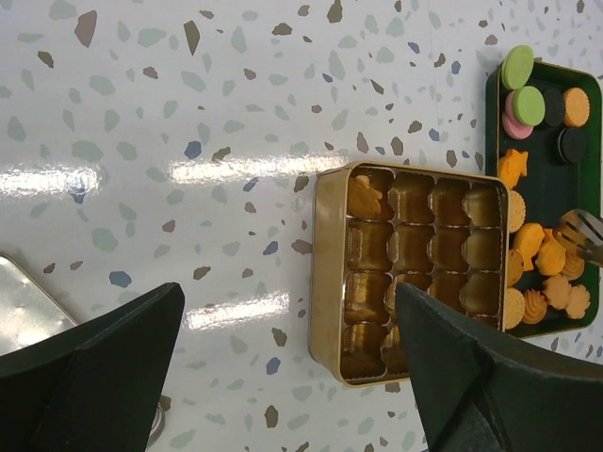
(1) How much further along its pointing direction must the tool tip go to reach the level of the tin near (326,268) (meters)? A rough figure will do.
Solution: Ignoring sideways offset, the tin near (326,268) is ahead of the fingertips along the gripper's axis by 0.10 meters.
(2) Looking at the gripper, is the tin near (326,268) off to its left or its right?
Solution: Aligning the TCP with the tin near (326,268) requires a shift to the right.
